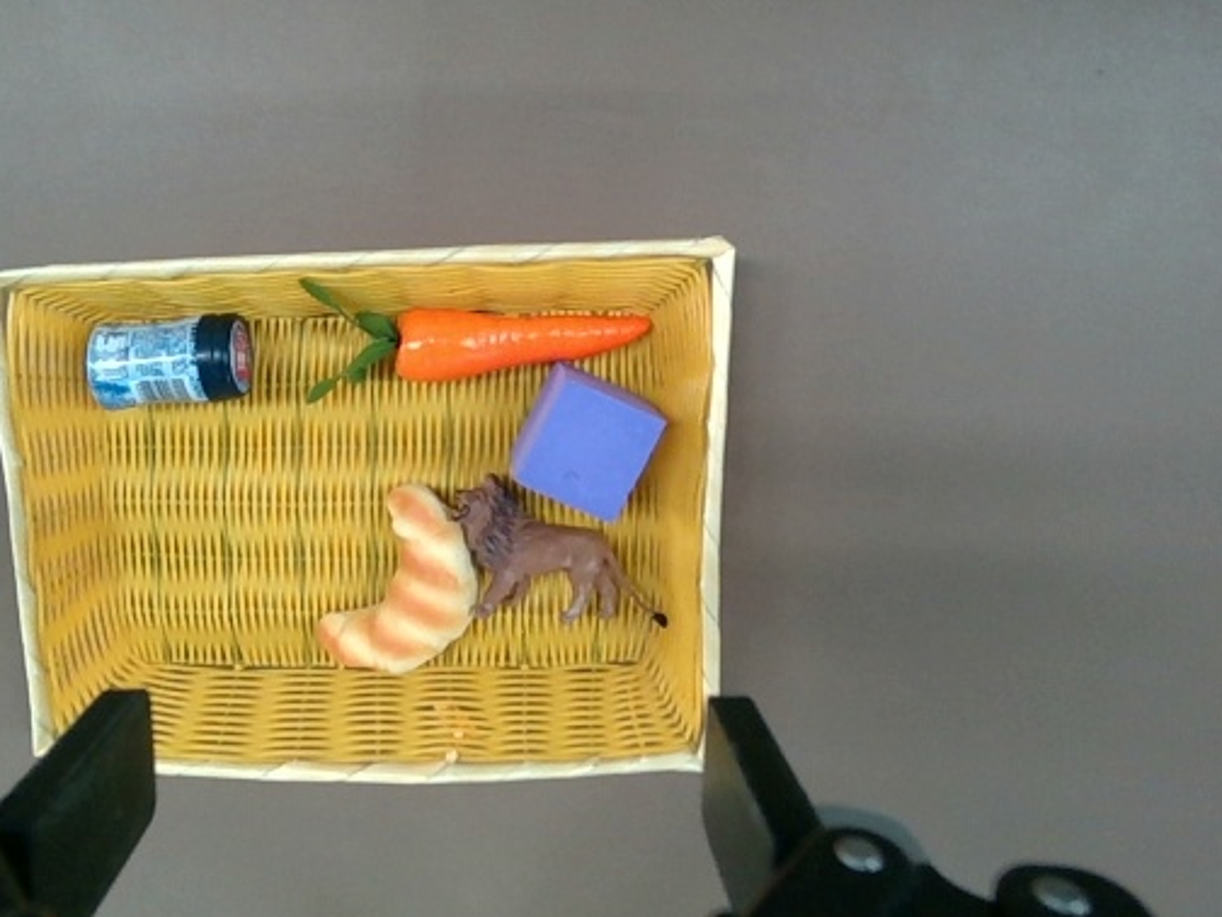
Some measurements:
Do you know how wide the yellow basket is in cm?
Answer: 38.0 centimetres
